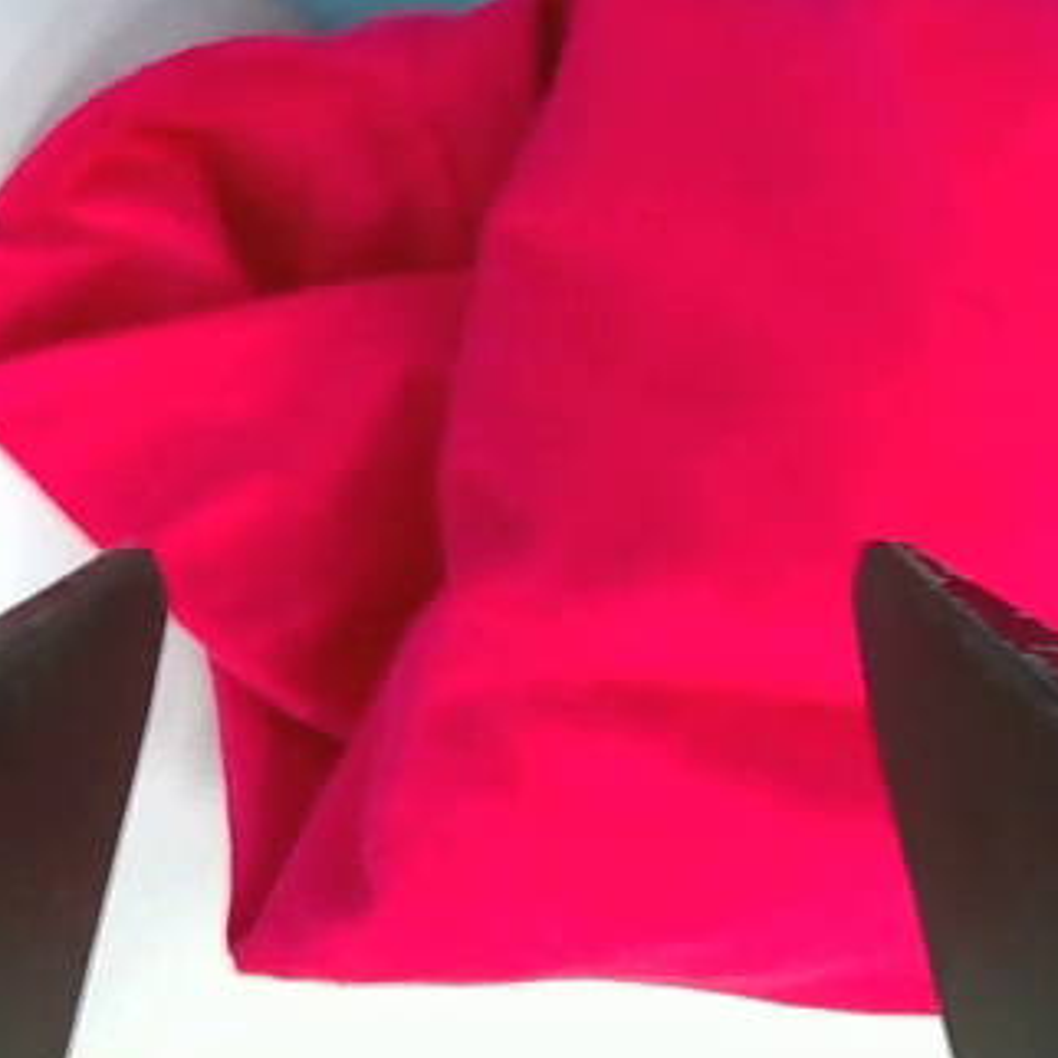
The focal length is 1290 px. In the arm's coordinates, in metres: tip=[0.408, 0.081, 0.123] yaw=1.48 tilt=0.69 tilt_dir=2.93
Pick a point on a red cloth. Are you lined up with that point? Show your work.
Red cloth: at (514, 349)
Where the gripper would land if lowered straight down: (474, 476)
Gap right in the image ≈ 0.006 m
Gap up in the image ≈ 0.020 m
Image right, in the arm's axes = (cos(yaw), sin(yaw)) = (cos(1.48), sin(1.48)) = (0.091, 0.996)
Image up, in the arm's axes = (-sin(yaw), cos(yaw)) = (-0.996, 0.091)
Move = gap right × image right + gap up × image up = 0.006 × (0.091, 0.996) + 0.020 × (-0.996, 0.091) = (-0.019, 0.008) m
New position = tip + move = (0.408, 0.081) + (-0.019, 0.008) = (0.389, 0.089) m
Distance to move = √((-0.019)² + 0.008²) = 0.021 m
Lined up (within 0.02 m)? 0.021 ≥ 0.02, so no
